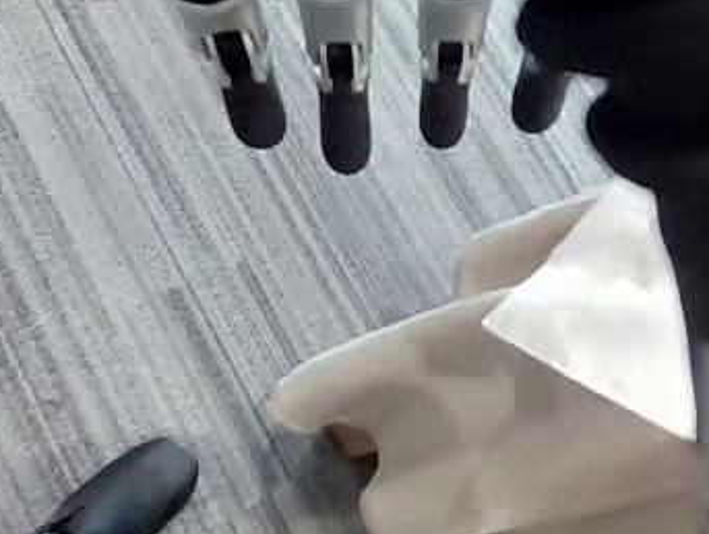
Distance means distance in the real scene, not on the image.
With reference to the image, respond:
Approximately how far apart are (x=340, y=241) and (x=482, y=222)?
0.192 meters

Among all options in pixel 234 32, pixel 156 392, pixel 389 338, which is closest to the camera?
pixel 234 32

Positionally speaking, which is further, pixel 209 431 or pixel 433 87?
pixel 209 431

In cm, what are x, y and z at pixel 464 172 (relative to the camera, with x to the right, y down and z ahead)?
(14.1, -12.1, 78.1)

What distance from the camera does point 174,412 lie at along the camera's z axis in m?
0.596

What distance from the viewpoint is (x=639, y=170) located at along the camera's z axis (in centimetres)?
6.0

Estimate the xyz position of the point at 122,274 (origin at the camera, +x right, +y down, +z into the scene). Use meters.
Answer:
(-0.219, 0.005, 0.615)

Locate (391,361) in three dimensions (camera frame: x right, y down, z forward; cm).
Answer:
(2.2, 5.4, 36.6)

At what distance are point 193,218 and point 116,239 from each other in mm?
74

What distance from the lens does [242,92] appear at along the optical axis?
0.147m

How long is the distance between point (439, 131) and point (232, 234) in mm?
507

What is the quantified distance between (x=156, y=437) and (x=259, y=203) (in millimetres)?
249

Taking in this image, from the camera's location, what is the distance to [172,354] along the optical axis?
60.8cm

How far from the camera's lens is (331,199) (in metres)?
0.705

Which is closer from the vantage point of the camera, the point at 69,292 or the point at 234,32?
the point at 234,32

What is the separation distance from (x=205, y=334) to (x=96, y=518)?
0.587 feet

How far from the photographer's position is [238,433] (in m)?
0.606

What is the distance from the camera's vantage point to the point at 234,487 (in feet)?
1.943

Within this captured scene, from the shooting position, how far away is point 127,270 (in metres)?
0.617

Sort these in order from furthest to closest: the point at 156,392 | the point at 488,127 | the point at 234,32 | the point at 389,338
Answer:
the point at 488,127, the point at 156,392, the point at 389,338, the point at 234,32

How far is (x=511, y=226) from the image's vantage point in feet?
1.354

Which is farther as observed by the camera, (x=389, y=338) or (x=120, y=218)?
(x=120, y=218)

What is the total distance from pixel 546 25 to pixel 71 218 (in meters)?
0.626
